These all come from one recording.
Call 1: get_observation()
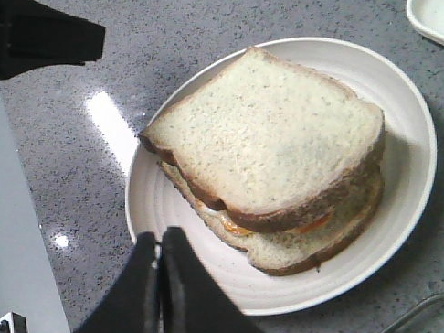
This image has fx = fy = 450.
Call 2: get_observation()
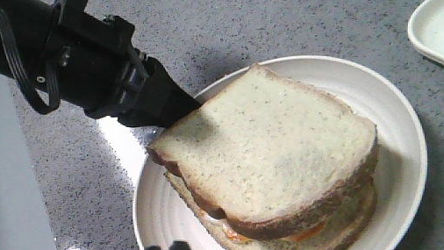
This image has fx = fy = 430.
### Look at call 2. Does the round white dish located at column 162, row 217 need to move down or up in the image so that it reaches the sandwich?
up

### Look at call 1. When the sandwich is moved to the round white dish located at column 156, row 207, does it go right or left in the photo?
left

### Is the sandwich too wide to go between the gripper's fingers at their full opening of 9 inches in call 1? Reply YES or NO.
NO

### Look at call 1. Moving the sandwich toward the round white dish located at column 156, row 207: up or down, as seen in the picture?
down

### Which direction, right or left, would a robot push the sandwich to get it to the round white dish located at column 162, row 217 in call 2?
left

